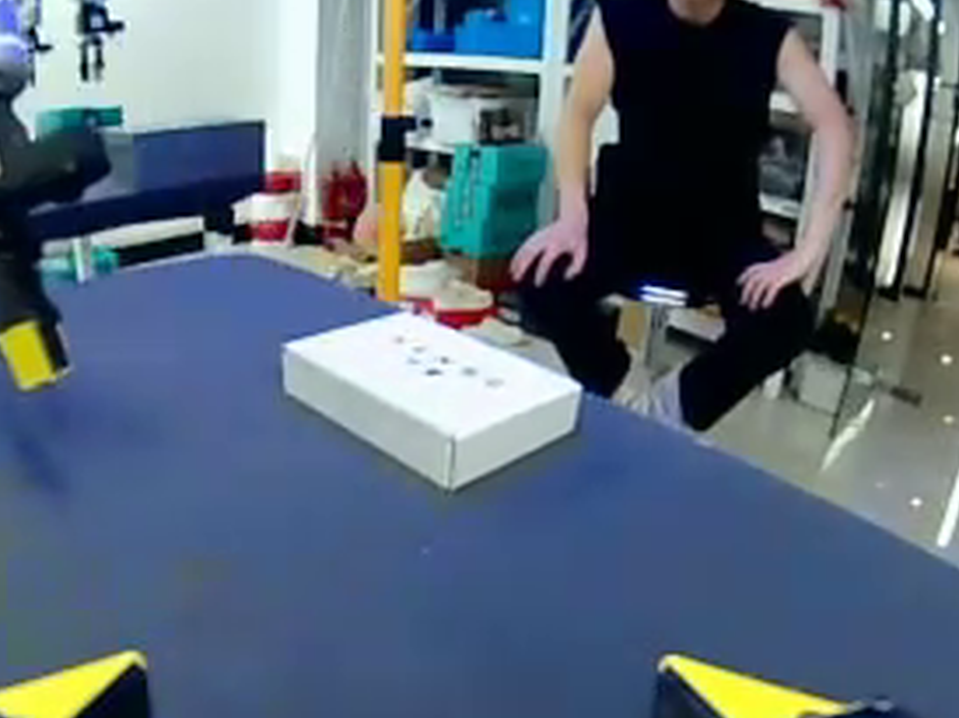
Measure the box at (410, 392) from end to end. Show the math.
Physical span ≈ 22.4 cm
Edges: (289, 343), (545, 447)
Span in pixels = √((545 - 289)² + (447 - 343)²) = 276 px
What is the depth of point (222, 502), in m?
0.48
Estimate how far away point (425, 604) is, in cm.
39.6
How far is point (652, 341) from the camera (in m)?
1.69
